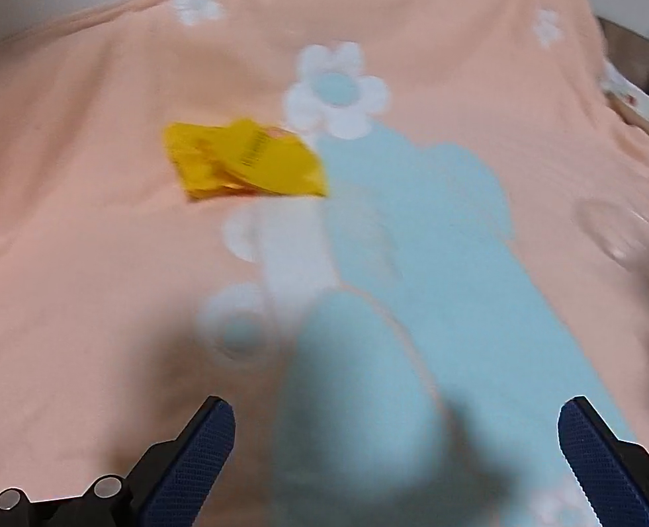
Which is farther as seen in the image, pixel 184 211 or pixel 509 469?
pixel 184 211

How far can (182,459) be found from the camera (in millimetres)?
81

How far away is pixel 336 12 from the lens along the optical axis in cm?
29.6

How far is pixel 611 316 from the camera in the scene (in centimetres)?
19.6

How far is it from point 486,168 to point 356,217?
0.123m

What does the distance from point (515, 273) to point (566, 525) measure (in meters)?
0.145

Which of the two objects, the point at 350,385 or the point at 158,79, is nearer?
the point at 350,385

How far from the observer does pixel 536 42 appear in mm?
346

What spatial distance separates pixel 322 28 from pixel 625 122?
384 millimetres

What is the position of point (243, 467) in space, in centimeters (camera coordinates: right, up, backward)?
(-3.6, -8.1, -14.9)

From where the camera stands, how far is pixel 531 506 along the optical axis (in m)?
0.130

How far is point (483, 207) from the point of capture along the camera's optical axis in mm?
263

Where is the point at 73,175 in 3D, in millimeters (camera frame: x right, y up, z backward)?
(-176, 62, -240)

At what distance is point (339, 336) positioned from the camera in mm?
194

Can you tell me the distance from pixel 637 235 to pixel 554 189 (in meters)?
0.078

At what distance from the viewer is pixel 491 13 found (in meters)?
0.336

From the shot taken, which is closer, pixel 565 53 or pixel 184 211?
pixel 184 211
